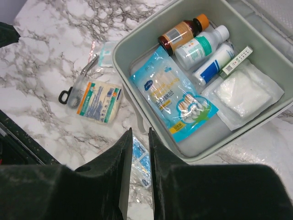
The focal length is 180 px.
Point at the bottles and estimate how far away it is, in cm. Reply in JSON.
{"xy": [196, 45], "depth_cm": 32.4}
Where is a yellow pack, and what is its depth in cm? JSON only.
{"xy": [96, 101], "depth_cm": 41.0}
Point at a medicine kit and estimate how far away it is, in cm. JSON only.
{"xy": [120, 57], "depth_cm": 34.6}
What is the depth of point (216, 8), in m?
0.324
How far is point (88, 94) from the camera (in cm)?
42.1
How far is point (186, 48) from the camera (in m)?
0.328
